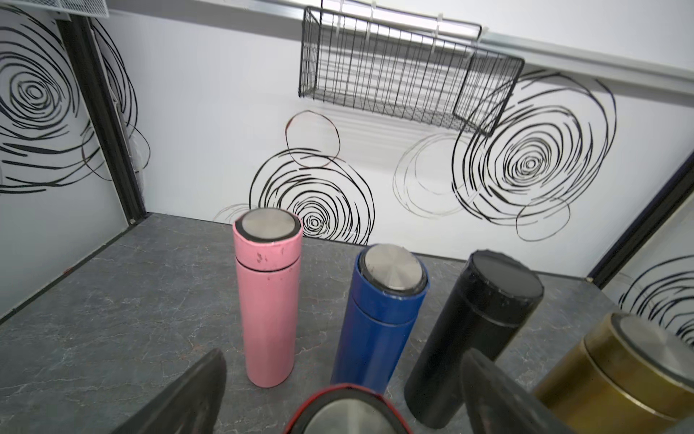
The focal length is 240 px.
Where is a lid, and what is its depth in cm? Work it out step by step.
Position in the image: (266, 225)
Edges: (235, 226), (300, 224)
Span in pixels = √((300 − 235)² + (226 − 224)²) = 65 px
Physical span ≈ 5.8 cm
Distance = focal length × physical span / span in pixels = 240 × 5.8 / 65 = 21.4 cm
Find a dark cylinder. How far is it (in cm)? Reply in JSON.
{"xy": [495, 297], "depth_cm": 20.4}
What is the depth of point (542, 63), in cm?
41.4
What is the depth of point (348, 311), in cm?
22.4
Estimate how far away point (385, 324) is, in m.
0.197
